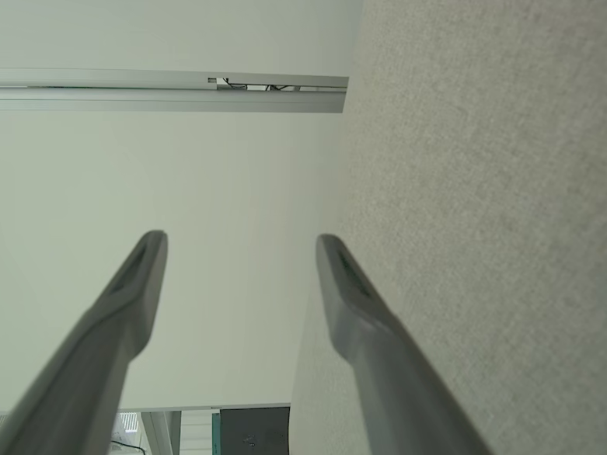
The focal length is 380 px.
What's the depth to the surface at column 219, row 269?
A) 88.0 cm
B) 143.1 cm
A)
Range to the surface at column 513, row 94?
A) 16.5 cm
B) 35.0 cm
A)
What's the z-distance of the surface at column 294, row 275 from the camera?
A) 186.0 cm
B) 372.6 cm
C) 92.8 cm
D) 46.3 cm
C)
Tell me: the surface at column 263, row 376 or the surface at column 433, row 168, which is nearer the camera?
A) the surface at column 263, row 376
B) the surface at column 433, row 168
B)
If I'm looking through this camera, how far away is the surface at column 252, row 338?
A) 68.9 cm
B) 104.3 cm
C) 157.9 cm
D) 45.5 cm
B)
